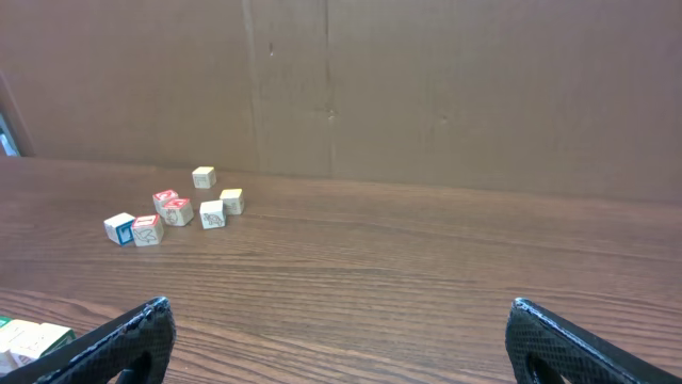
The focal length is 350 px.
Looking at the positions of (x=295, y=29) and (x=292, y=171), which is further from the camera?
(x=292, y=171)

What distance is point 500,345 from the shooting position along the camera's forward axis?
306 millimetres

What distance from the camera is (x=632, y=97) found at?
1.590ft

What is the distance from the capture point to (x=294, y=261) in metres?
0.423

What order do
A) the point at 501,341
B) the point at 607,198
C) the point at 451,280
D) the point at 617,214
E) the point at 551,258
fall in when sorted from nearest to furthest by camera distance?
the point at 501,341 → the point at 451,280 → the point at 551,258 → the point at 617,214 → the point at 607,198

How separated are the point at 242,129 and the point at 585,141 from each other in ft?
1.902

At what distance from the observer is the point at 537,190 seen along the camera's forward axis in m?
0.574

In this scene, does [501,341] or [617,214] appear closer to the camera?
[501,341]

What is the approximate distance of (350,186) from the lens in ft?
2.036

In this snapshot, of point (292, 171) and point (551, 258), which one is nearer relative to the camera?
point (551, 258)

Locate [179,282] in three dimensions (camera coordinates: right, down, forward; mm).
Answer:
(-181, 105, 393)

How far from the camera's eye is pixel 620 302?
34.8 centimetres

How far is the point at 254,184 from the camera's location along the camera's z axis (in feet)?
2.105

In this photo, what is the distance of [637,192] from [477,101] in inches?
11.39

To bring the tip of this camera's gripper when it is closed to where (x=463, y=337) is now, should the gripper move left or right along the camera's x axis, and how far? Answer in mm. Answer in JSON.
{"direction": "right", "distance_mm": 114}

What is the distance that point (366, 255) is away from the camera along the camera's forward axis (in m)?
0.431

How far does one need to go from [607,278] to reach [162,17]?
0.772m

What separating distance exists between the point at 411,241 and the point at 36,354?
1.275 ft

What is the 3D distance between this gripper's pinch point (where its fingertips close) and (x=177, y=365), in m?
0.269

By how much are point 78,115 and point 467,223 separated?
0.850 meters

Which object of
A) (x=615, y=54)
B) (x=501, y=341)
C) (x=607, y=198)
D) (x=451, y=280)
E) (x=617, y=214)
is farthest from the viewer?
(x=607, y=198)

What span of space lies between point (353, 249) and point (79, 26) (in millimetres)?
698

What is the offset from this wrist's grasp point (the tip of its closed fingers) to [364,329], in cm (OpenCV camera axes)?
(2.6, 9.6, 23.1)

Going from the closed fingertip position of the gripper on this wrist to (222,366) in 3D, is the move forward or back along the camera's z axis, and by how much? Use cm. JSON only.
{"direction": "forward", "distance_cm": 19.8}

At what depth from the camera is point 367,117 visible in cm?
59.2

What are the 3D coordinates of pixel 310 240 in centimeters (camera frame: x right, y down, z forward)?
(-3.7, 6.7, 46.4)

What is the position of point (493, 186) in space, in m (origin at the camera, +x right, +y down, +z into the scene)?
(0.266, -0.008, 0.588)
